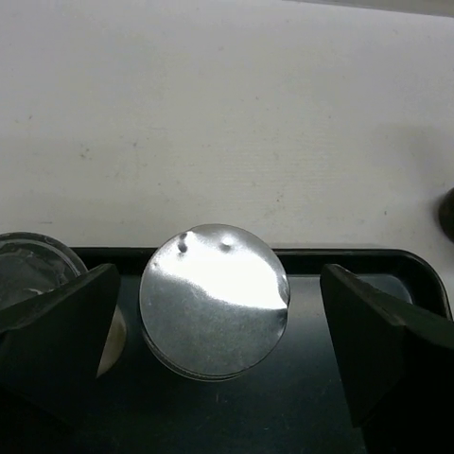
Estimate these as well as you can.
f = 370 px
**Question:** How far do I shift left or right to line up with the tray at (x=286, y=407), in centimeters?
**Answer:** Right 5 cm

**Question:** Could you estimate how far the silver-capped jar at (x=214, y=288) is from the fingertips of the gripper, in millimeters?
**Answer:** 13 mm

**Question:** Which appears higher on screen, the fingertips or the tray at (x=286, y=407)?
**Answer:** The fingertips

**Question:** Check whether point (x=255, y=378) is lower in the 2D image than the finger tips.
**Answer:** Yes

